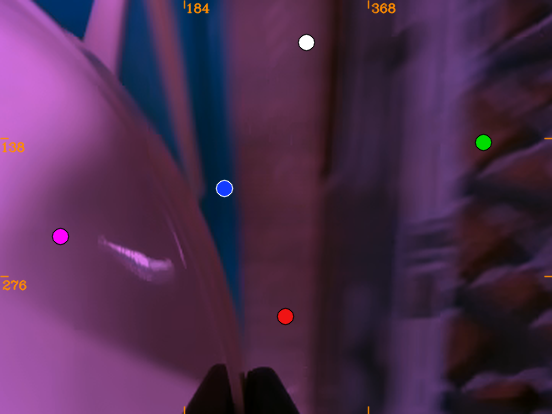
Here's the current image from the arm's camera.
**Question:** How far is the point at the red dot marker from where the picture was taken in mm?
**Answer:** The camera sees the point at the red dot marker at a depth of 254 millimeters.

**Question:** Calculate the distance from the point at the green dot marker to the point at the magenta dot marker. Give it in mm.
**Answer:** The Euclidean distance from the point at the green dot marker to the point at the magenta dot marker measures 202 millimeters.

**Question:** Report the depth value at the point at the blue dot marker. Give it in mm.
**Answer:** The point at the blue dot marker is at a depth of 239 millimeters.

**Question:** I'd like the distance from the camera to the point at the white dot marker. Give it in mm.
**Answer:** The depth of the point at the white dot marker is 237 millimeters.

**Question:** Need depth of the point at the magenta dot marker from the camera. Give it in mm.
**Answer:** The range from the camera to the point at the magenta dot marker is 120 millimeters.

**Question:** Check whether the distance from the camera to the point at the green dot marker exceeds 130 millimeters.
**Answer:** Yes

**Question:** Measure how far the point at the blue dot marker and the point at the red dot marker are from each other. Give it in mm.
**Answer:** The distance from the point at the blue dot marker to the point at the red dot marker is 73 millimeters.

